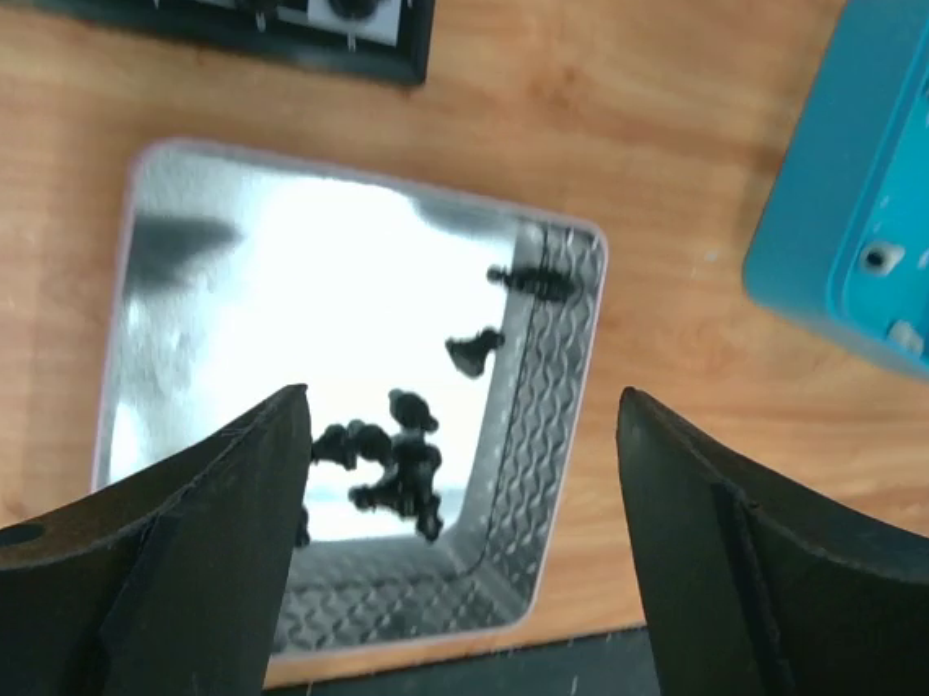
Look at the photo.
Placing a thin print of this photo face down on a lightbox and looking down through the paper, which side would the silver tray near <305, 266> appear on: left or right? Answer: right
Would tapping the silver tray near <305, 266> from the left move it closer to the middle of the image? Answer: yes
